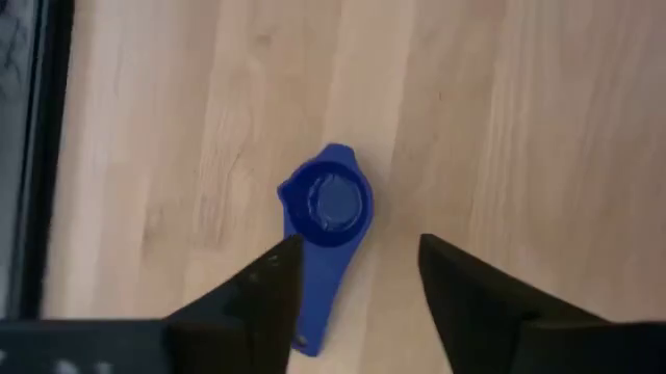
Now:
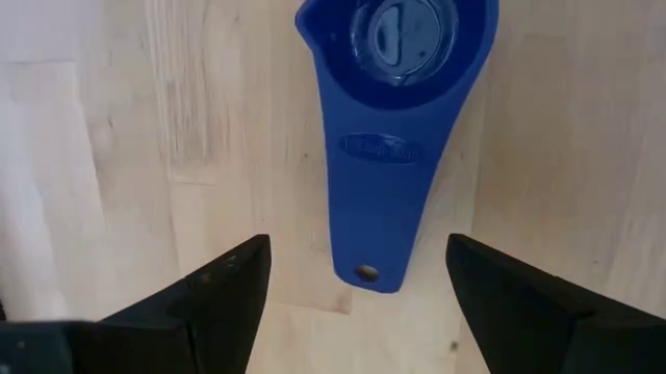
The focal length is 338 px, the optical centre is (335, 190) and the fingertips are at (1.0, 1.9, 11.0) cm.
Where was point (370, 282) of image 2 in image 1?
[303, 347]
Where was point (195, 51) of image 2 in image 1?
[224, 182]
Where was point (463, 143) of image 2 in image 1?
[364, 269]
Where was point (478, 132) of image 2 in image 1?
[372, 264]
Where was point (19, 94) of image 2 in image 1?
[106, 180]
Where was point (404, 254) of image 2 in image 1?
[322, 324]
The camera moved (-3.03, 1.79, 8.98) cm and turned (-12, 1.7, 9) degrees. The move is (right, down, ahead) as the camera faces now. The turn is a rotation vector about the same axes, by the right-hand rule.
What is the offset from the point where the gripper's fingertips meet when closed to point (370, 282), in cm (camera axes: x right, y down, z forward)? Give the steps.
Match in image 1: (303, 347)
Lens distortion: small
With the camera's turn undone = (303, 347) rotated by (12, -1.7, -9) degrees = (313, 272)
Shift in x = 313 - 370 = -57 px
Pixels from centre = 313 - 335 = -22 px
Depth = (focal length * move right - pixels from centre * move ahead) / shift = (338 * (-3.03) - (-22) * 8.98) / (-57) = (-1024.14 - (-197.56)) / (-57) = -826.58 / (-57) = 14.5 cm
Right of the camera = (x - centre x) * depth / focal length = (370 - 335) * 14.5 / 338 = 1.5 cm
Down from the camera = (y - centre y) * depth / focal length = (282 - 190) * 14.5 / 338 = 3.9 cm
From the fingertips = (right, down, depth) - fingertips = (1.5, 3.9, 14.5) - (1.0, 1.9, 11.0) = (0.5, 2.0, 3.5) cm
Would closing now pinch that exact spot? no
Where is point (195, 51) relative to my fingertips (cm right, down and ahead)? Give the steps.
Match in image 1: (224, 182)
Lens distortion: small
With the camera's turn undone = (224, 182) rotated by (12, -1.7, -9) degrees = (205, 129)
Shift in y = 129 - 51 = 78 px
Pixels from centre = 129 - 190 = -61 px
Depth = (focal length * move down - pixels from centre * move ahead) / shift = (338 * 1.79 - (-61) * 8.98) / 78 = (605.02 - (-547.78)) / 78 = 1152.8 / 78 = 14.8 cm
Right of the camera = (x - centre x) * depth / focal length = (195 - 335) * 14.8 / 338 = -6.1 cm
Down from the camera = (y - centre y) * depth / focal length = (51 - 190) * 14.8 / 338 = -6.1 cm
From the fingertips = (right, down, depth) - fingertips = (-6.1, -6.1, 14.8) - (1.0, 1.9, 11.0) = (-7.1, -8.0, 3.8) cm
Would closing now pinch that exact spot? no
